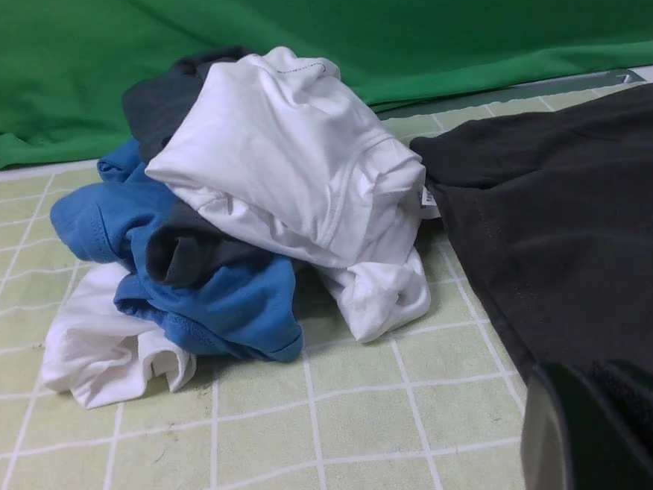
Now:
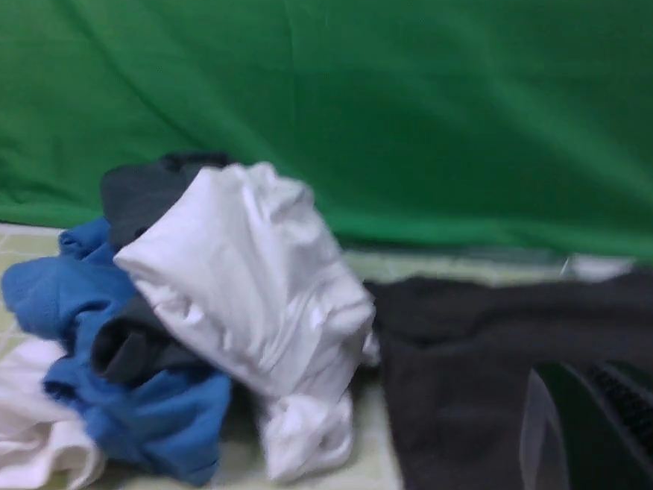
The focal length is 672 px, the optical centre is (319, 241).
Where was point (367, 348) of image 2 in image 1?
[425, 203]
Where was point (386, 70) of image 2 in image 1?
out of view
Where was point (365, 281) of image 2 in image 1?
[413, 141]
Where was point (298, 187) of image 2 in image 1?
[318, 62]
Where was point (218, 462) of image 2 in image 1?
[302, 336]
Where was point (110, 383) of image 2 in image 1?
[176, 289]
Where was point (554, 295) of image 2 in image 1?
[614, 109]
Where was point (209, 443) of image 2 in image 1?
[287, 322]
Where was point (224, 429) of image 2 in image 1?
[297, 306]
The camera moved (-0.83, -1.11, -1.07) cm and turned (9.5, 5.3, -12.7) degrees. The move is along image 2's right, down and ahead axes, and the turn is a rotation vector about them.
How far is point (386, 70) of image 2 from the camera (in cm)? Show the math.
Same point in image 1: out of view, so can't triangulate
Depth by eye ≈ 62.3 cm
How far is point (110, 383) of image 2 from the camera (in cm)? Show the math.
Same point in image 1: (176, 289)
Lens distortion: small
Without the rotation = (176, 289) rotated by (-9.5, -5.3, 12.7) degrees = (86, 363)
Shift in x = 86 − 110 = -24 px
Pixels from centre = 86 − 319 = -233 px
Depth = (focal length × move right − pixels from centre × move ahead) / shift = (672 × (-0.83) − (-233) × (-1.07)) / (-24) = (-557.76 − 249.31) / (-24) = -807.07 / (-24) = 33.6 cm
